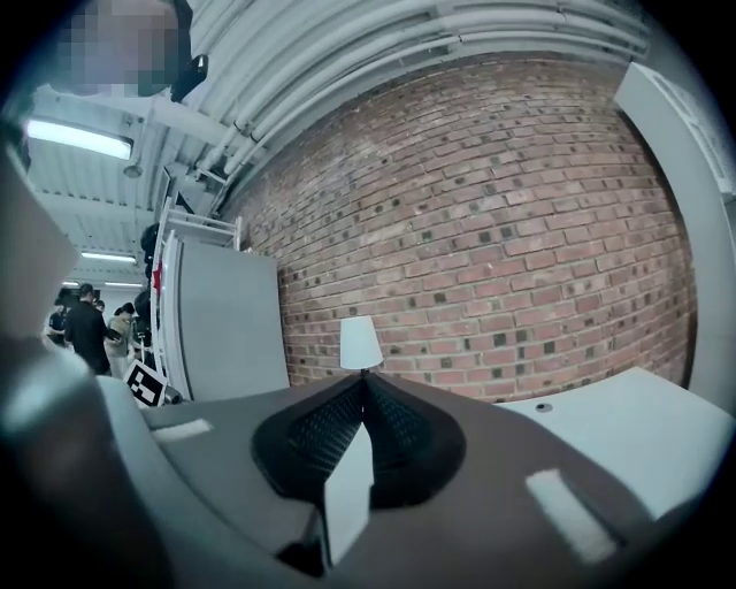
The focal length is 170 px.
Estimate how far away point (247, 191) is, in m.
1.351
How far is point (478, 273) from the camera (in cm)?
52.7
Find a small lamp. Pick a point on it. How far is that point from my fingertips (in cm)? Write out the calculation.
Where the fingertips would meet: pixel (352, 370), depth ≈ 10.7 cm
Small lamp: pixel (361, 354), depth ≈ 56.8 cm
Ahead = object depth - fingertip depth = 56.8 - 10.7 = 46.1 cm
Right of the fingertips ≈ 0.2 cm
Down from the fingertips ≈ 17.1 cm
Distance = √(ahead² + right² + down²) = √(46.1² + 0.2² + 17.1²) = 49.2 cm
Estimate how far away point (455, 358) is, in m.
0.549
